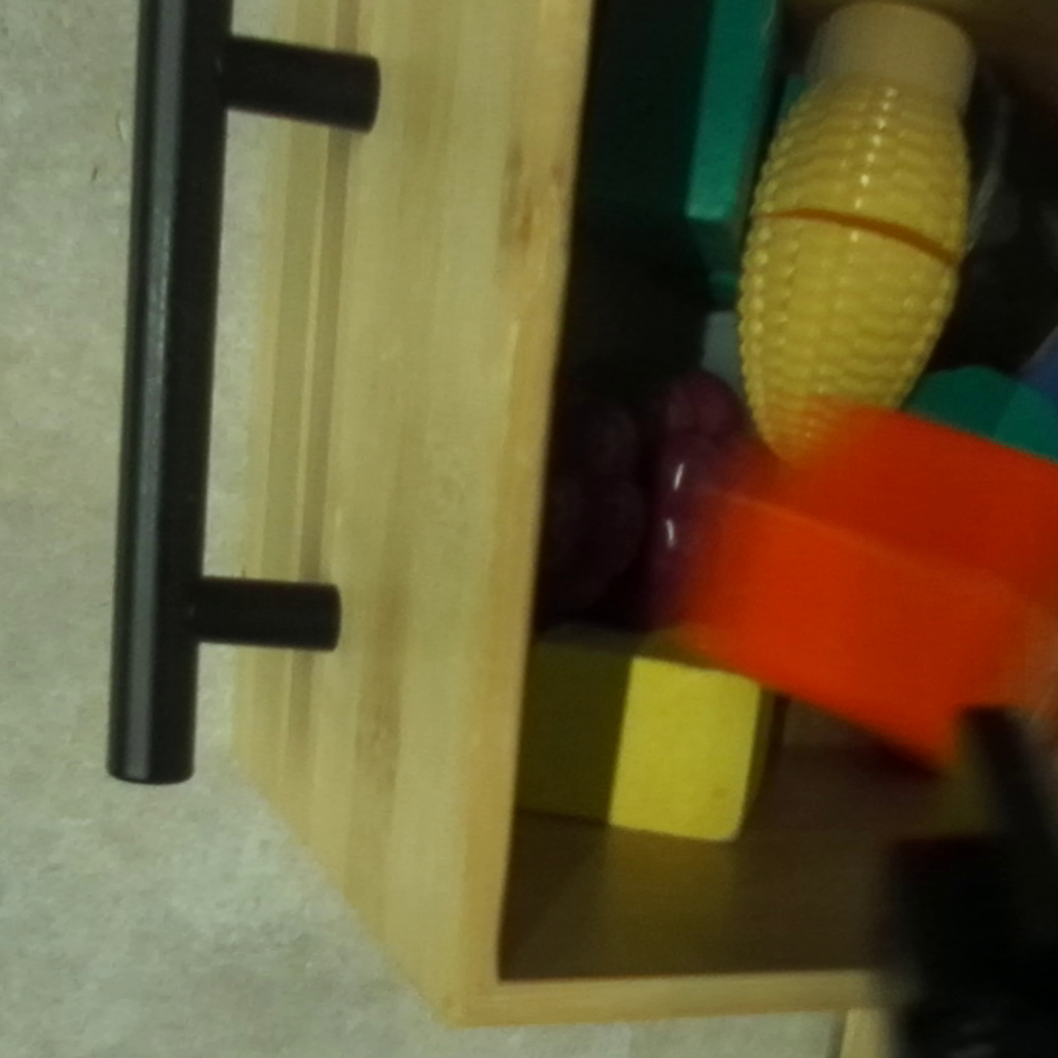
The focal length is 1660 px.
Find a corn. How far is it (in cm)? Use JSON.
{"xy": [856, 243], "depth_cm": 28.0}
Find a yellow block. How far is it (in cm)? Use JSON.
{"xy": [649, 738], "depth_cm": 28.0}
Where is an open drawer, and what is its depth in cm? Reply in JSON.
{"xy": [411, 509], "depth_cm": 21.7}
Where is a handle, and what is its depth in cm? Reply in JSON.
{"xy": [168, 383], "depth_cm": 23.3}
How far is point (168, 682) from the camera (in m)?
0.242
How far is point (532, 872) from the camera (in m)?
0.250
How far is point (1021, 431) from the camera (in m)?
0.311
